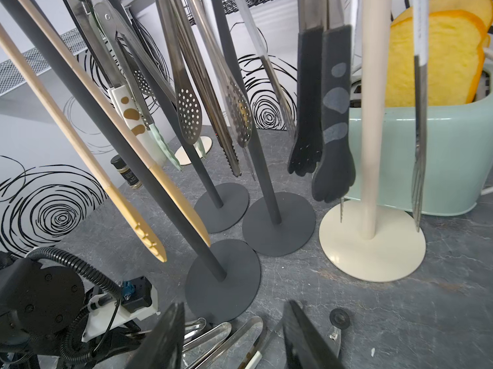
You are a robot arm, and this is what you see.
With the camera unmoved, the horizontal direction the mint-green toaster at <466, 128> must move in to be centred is left.
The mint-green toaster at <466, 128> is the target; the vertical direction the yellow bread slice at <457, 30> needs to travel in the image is down.
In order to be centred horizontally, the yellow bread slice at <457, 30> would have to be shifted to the left.
